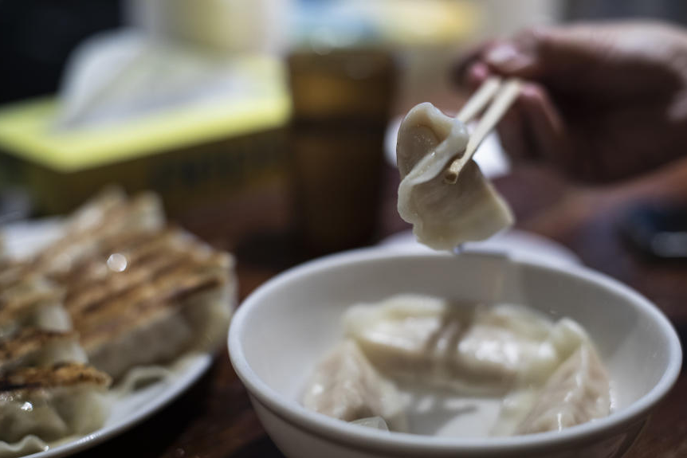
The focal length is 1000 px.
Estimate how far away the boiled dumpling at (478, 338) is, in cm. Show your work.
Edges: (342, 320), (580, 346)
Physical size ~ 10.6 cm
Apparent size = sqrt((580 - 342)**2 + (346 - 320)**2) = 239 px
Depth = focal length * physical size / apparent size = 1000 * 10.6 / 239 = 44.4 cm
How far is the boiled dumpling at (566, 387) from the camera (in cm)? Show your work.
Edges: (526, 413), (609, 413)
Physical size ~ 3.4 cm
Apparent size = 609 - 526 = 83 px
Depth = focal length * physical size / apparent size = 1000 * 3.4 / 83 = 41.0 cm
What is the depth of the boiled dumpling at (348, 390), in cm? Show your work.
Edges: (303, 398), (404, 399)
Physical size ~ 4.2 cm
Apparent size = sqrt((404 - 303)**2 + (399 - 398)**2) = 101 px
Depth = focal length * physical size / apparent size = 1000 * 4.2 / 101 = 41.6 cm
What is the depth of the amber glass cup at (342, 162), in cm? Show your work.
Edges: (342, 47), (349, 248)
Physical size ~ 12.5 cm
Apparent size = sqrt((349 - 342)**2 + (248 - 47)**2) = 201 px
Depth = focal length * physical size / apparent size = 1000 * 12.5 / 201 = 62.2 cm
